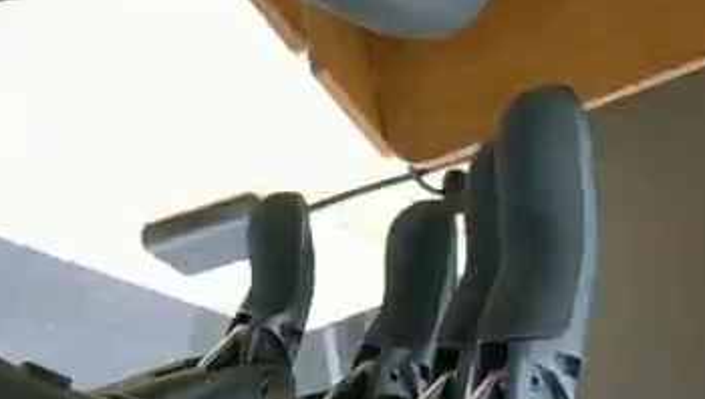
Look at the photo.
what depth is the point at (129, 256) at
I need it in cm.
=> 54.3 cm
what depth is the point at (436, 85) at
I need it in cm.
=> 20.7 cm
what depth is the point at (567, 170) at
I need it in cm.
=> 14.0 cm
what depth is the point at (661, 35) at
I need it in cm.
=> 18.2 cm
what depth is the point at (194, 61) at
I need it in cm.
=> 39.6 cm
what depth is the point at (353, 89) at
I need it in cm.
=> 20.7 cm
